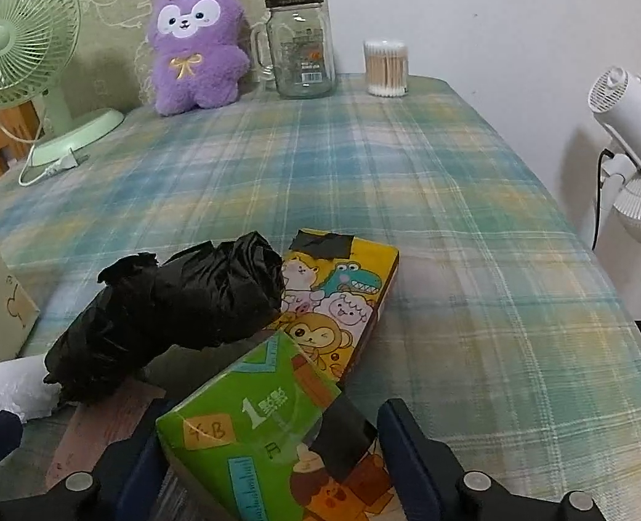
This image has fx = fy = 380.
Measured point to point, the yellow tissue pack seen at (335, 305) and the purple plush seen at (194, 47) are 441 mm apart.
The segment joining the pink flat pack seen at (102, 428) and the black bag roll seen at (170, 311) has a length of 62 mm.
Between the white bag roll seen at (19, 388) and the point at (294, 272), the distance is 147 mm.
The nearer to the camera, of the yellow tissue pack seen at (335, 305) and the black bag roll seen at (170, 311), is the black bag roll.
